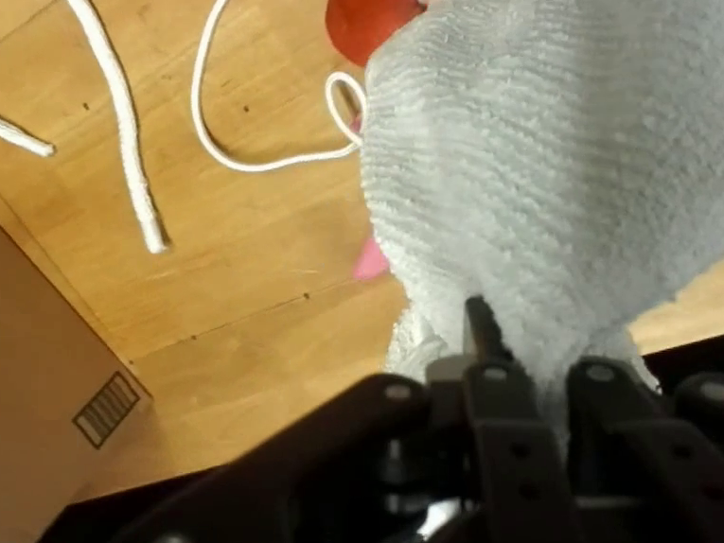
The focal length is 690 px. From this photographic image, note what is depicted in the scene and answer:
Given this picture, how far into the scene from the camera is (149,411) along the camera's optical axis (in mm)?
749

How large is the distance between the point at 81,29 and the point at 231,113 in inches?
5.27

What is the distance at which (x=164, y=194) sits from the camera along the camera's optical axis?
0.604m

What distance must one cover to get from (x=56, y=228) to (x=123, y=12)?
22.7 cm

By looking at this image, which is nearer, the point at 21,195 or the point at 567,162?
the point at 567,162

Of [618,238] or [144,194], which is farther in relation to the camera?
[144,194]

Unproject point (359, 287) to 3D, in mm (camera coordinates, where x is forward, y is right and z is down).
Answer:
(596, -2, 13)

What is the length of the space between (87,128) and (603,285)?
0.546 metres

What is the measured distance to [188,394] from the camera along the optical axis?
0.720 meters

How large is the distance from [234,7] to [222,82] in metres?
0.059

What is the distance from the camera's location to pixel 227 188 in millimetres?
584

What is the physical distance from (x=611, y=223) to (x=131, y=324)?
62.0cm

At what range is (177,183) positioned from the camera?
0.594 meters

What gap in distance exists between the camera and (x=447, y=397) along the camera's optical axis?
0.127 metres

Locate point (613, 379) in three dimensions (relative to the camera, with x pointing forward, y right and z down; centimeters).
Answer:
(12.5, 4.6, 2.0)

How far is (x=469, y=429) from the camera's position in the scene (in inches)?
4.18

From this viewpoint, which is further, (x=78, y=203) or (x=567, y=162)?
(x=78, y=203)

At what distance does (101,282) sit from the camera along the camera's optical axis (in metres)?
0.675

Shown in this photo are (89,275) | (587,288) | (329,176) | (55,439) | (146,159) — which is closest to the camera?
(587,288)

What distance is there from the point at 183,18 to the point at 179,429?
0.431 metres

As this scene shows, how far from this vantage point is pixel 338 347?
63.5 cm

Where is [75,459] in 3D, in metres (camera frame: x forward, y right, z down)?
(0.640, -0.258, 0.169)

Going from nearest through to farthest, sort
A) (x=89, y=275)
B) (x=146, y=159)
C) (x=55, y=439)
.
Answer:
(x=146, y=159)
(x=55, y=439)
(x=89, y=275)
